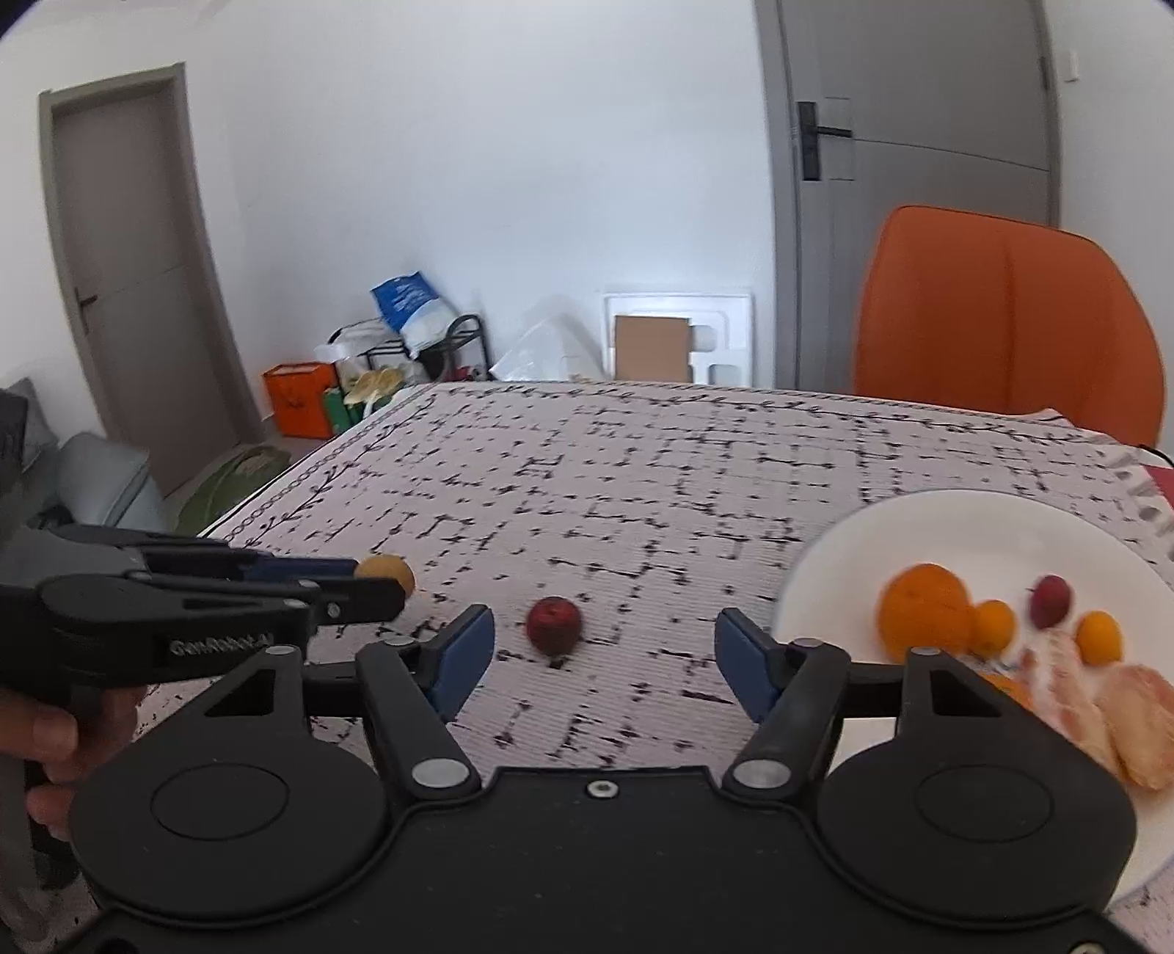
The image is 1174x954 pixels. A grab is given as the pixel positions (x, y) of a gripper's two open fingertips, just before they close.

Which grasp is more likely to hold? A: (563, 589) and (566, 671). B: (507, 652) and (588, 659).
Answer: A

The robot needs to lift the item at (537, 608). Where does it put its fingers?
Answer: [[505, 640], [606, 616]]

